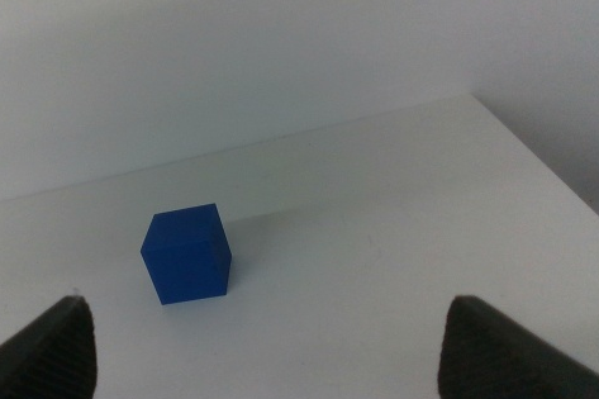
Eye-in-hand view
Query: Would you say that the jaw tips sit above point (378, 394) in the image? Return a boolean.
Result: true
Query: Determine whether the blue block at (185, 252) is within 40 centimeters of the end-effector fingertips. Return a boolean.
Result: true
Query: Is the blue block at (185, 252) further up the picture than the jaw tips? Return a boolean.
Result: true
